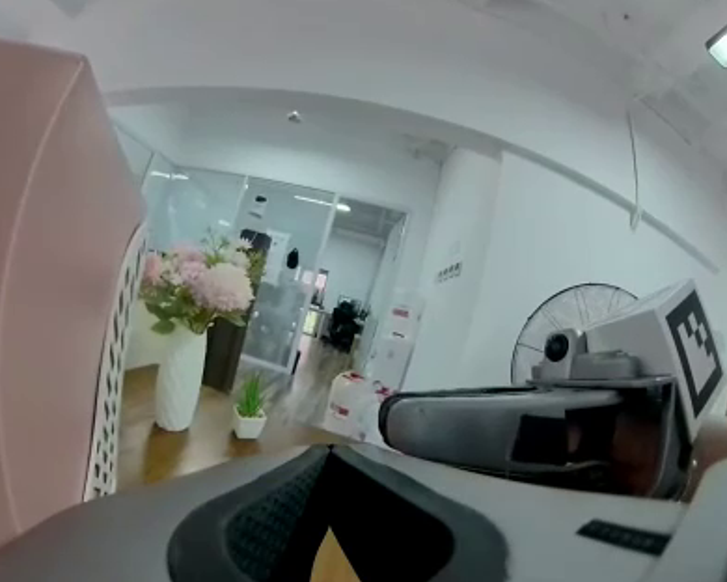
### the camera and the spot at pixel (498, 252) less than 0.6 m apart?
No

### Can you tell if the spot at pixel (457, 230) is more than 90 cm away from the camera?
Yes

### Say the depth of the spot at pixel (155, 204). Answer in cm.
Around 330.6 cm.

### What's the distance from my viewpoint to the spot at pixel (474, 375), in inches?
Looks like 55.0 in.

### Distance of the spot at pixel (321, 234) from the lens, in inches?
Somewhere near 131.9 in.

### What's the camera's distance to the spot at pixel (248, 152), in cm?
Roughly 328.5 cm.

